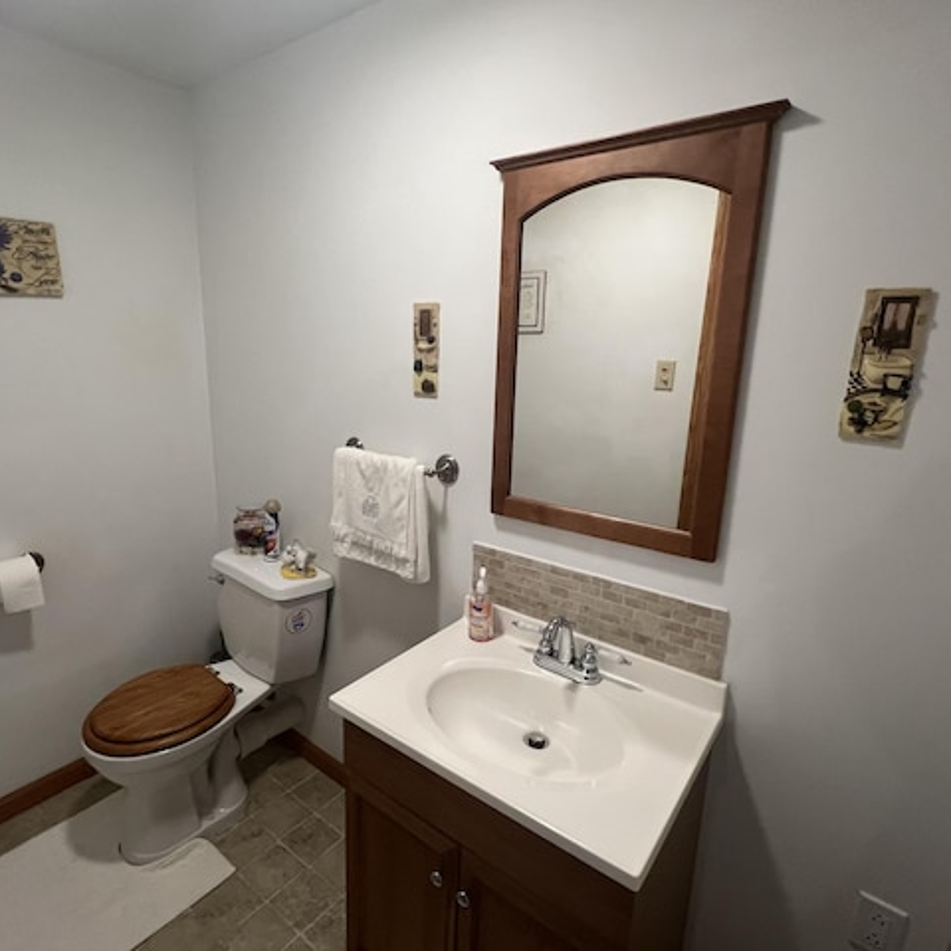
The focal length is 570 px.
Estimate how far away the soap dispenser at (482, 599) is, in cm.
139.4
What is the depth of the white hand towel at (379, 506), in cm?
156.6
